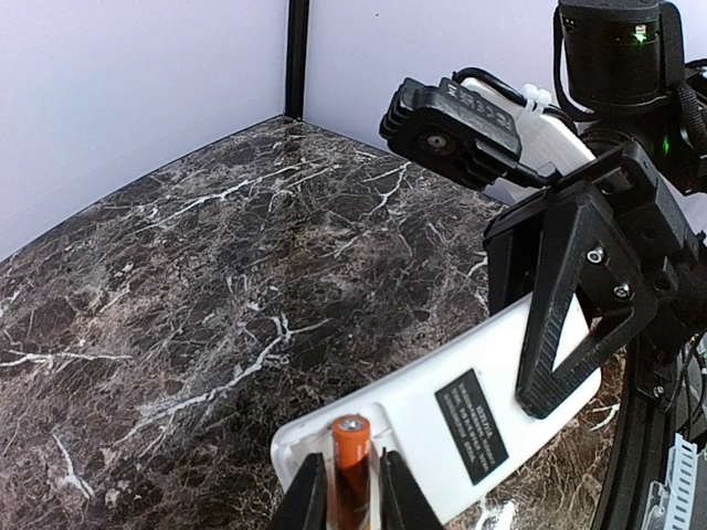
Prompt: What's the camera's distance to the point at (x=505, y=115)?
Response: 13.6 centimetres

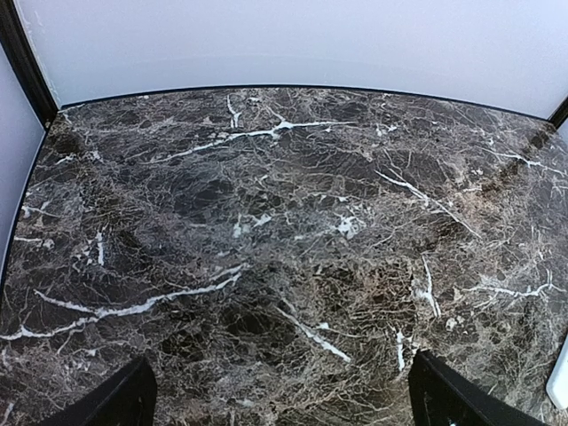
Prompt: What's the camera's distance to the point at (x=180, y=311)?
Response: 26.2 centimetres

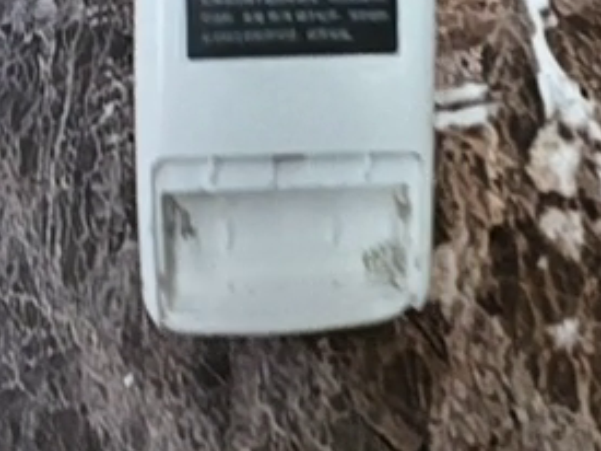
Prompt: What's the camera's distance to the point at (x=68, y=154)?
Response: 20.7 centimetres

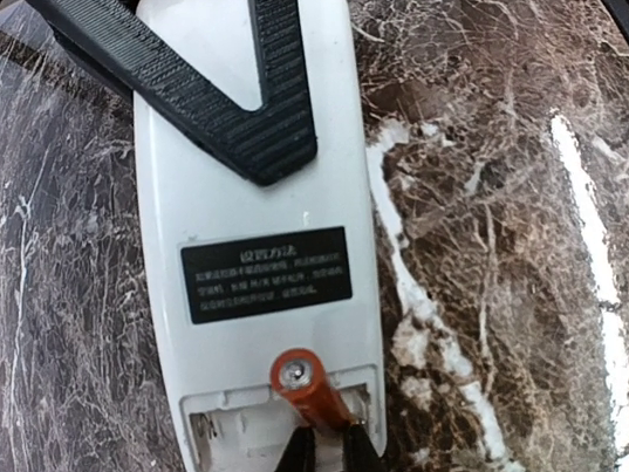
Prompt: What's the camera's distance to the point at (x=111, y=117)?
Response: 19.9 centimetres

